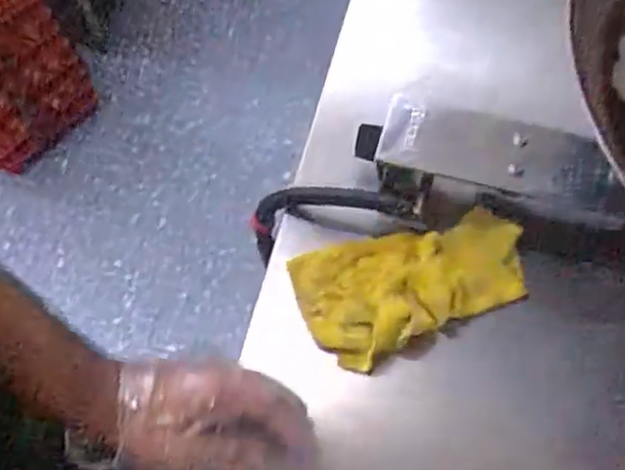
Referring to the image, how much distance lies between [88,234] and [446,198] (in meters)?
1.114

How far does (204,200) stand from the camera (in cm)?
162.3

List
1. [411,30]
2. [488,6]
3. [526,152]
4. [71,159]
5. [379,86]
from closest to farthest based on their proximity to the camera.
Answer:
[526,152]
[488,6]
[411,30]
[379,86]
[71,159]

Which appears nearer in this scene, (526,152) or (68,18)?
(526,152)

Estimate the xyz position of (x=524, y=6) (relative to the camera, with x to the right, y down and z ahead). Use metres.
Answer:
(0.297, -0.321, 0.946)

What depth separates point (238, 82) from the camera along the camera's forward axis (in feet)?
5.728

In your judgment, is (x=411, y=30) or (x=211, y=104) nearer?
(x=411, y=30)

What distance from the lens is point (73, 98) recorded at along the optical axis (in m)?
1.687

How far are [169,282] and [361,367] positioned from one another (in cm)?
98.8

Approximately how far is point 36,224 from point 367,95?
2.667ft

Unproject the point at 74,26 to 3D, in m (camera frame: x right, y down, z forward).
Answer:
(-0.574, -0.509, 1.753)

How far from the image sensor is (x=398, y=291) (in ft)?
2.095

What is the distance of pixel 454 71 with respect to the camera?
1118 millimetres

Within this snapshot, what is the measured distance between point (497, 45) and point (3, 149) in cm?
111.4

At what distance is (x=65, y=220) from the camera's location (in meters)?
1.604

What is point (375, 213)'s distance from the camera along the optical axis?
0.682m

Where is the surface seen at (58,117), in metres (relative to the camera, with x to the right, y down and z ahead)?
(-0.579, -0.272, 1.663)

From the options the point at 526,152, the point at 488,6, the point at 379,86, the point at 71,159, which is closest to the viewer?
the point at 526,152

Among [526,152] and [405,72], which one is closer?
[526,152]

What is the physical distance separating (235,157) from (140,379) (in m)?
1.177

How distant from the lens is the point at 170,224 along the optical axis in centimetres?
159.4

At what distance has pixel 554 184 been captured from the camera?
630 mm

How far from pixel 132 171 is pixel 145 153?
0.055 meters
